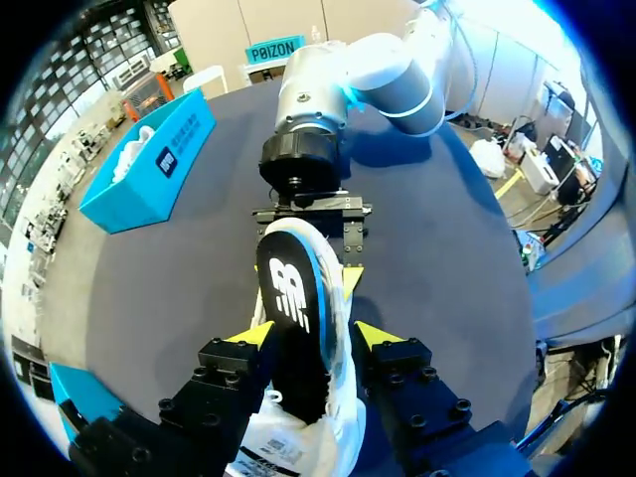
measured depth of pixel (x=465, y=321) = 20 cm
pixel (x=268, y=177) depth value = 18 cm
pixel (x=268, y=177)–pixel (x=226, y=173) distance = 26 cm
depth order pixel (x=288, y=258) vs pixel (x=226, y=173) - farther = pixel (x=226, y=173)
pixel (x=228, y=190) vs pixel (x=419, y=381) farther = pixel (x=228, y=190)
